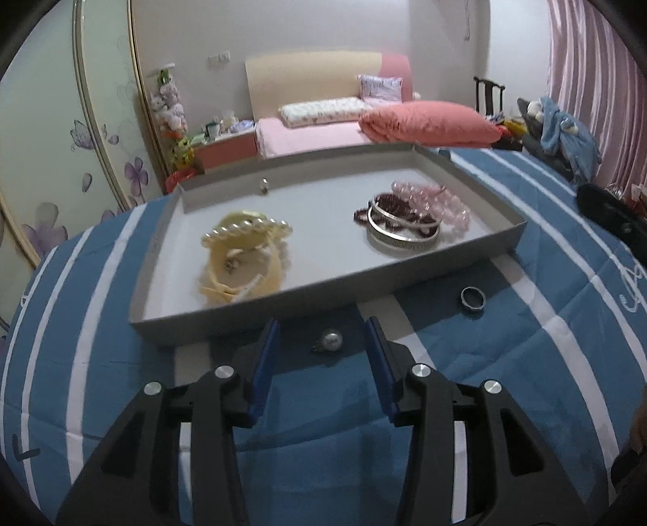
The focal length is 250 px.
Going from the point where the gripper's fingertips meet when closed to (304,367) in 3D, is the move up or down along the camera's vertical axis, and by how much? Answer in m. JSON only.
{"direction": "down", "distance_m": 0.025}

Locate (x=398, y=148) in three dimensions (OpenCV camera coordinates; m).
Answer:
(0.105, -0.161, 0.309)

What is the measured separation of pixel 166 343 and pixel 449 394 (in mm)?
164

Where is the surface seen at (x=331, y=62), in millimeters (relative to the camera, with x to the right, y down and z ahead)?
(68, -1654, 1545)

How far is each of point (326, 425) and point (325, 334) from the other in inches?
2.09

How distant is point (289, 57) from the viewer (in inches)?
57.25

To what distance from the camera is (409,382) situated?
7.2 centimetres

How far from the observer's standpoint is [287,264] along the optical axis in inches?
7.68

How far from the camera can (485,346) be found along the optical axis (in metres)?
0.131

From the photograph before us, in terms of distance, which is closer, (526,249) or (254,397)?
(254,397)

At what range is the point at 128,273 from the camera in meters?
0.200

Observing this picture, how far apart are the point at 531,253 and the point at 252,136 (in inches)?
71.15

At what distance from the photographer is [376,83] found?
5.453 feet

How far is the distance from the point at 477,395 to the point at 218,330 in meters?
0.140

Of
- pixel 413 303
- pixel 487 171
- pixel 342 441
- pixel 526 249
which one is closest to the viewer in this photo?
pixel 342 441

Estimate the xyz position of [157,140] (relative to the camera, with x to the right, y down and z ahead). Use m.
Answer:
(-1.372, -1.023, 1.532)

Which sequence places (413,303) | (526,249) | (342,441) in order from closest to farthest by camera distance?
1. (342,441)
2. (413,303)
3. (526,249)

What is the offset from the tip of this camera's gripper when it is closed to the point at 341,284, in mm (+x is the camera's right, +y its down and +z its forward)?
(11, -23, 10)

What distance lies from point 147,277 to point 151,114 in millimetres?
2081

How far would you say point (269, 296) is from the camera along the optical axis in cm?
13.0

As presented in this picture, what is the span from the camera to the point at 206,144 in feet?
4.960

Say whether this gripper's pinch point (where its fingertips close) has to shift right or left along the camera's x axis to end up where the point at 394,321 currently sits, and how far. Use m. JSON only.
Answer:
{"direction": "right", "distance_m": 0.046}

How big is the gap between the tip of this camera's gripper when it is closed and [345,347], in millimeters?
23

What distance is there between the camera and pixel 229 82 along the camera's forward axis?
4.903ft

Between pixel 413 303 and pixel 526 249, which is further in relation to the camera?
pixel 526 249

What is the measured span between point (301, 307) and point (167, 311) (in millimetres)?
112

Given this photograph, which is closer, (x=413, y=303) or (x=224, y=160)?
(x=413, y=303)
